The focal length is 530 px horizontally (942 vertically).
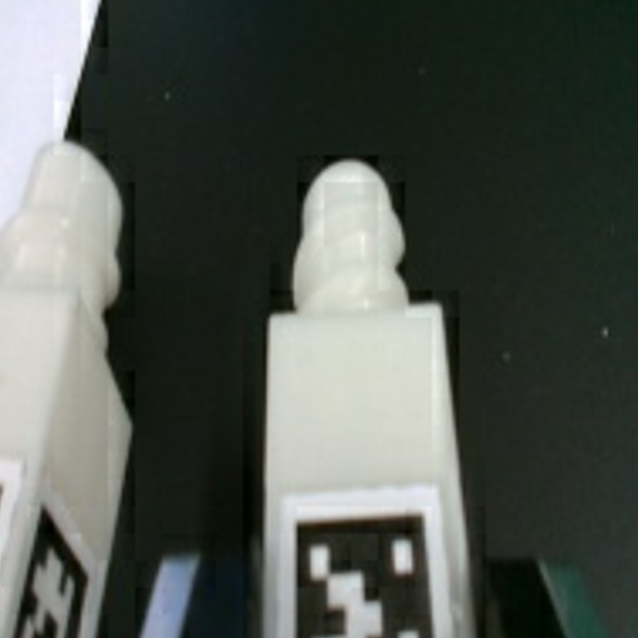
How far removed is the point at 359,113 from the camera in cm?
15.3

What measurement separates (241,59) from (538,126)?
0.287ft

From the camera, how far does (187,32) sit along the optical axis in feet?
0.550

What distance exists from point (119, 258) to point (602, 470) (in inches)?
4.66

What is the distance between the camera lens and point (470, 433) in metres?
0.119

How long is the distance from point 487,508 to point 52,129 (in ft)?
0.429

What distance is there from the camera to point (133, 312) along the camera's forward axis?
13.3 cm

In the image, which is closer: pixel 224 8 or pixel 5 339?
pixel 5 339

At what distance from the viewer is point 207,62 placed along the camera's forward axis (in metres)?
0.162

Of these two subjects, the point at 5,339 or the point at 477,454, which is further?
the point at 477,454

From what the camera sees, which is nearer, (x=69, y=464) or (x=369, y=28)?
(x=69, y=464)

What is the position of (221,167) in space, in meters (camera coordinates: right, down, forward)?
(-0.027, -0.024, 0.148)

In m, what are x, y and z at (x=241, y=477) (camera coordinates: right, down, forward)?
(-0.017, 0.020, 0.117)

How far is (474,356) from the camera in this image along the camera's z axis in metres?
0.125

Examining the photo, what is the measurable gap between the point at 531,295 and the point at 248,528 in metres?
0.075

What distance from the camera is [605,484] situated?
4.49 inches

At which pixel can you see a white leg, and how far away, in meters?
(359, 413), 0.079 meters

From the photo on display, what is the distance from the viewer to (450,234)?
0.450 feet
